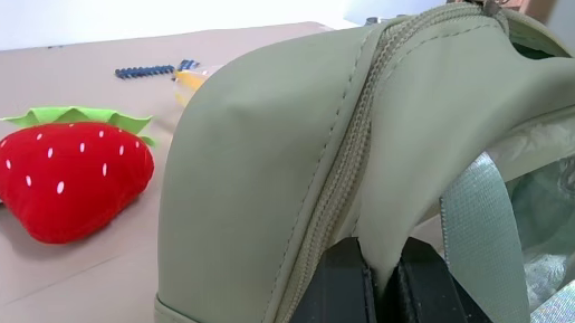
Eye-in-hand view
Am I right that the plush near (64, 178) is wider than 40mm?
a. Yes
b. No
a. Yes
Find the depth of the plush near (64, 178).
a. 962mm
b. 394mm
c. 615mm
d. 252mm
d. 252mm
